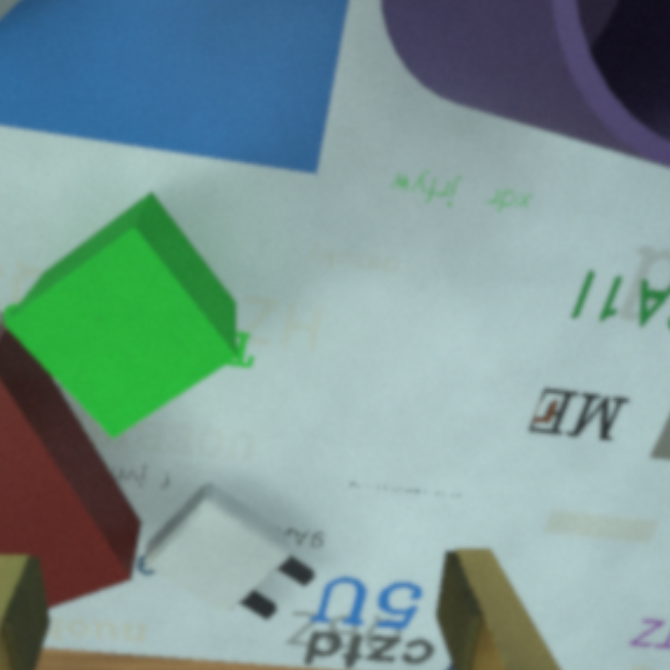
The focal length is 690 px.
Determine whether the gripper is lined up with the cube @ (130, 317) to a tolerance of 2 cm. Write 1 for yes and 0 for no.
0
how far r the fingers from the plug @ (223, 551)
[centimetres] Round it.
Approximately 11 cm.
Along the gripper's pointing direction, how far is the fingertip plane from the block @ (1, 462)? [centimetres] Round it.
Approximately 7 cm.
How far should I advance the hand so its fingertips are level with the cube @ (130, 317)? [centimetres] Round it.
Approximately 6 cm.
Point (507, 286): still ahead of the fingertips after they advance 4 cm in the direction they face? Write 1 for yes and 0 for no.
1
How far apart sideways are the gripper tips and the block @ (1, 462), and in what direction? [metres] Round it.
Left 0.07 m.
